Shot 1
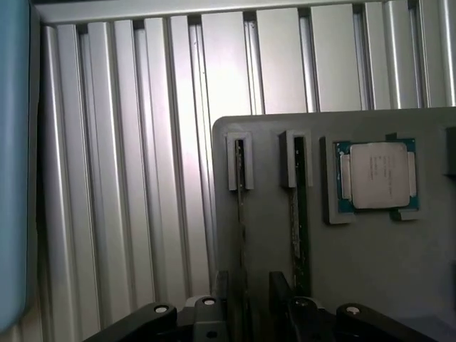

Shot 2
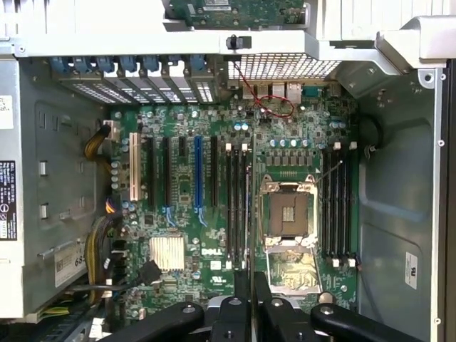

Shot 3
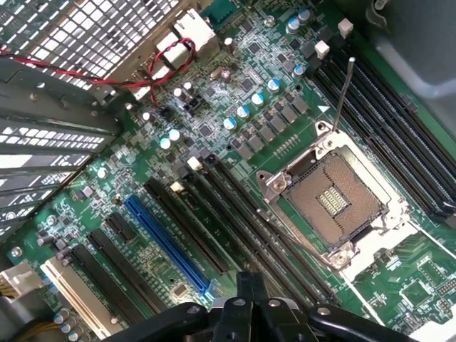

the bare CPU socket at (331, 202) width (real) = 0.048m
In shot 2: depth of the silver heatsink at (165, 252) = 0.363m
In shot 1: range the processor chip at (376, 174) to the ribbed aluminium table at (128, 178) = 0.167m
